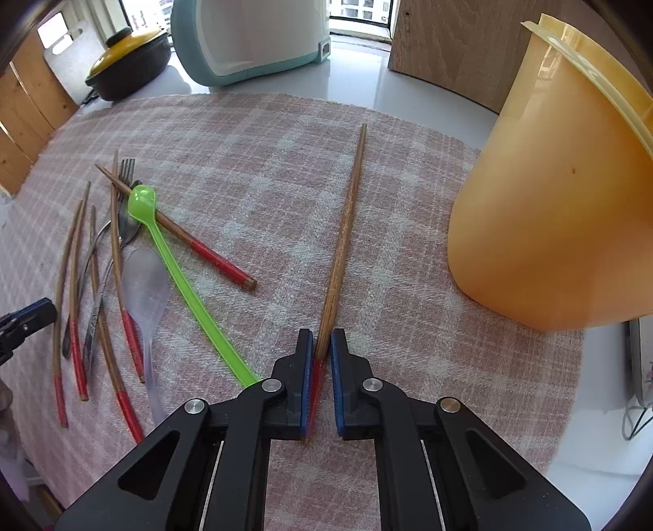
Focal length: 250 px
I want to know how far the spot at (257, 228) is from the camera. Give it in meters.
0.148 meters
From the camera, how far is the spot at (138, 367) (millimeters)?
114 millimeters
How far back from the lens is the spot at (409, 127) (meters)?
0.180 meters
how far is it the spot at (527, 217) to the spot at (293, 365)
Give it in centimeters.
10.4 centimeters
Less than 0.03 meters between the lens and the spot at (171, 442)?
no
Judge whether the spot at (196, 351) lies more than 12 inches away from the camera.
no
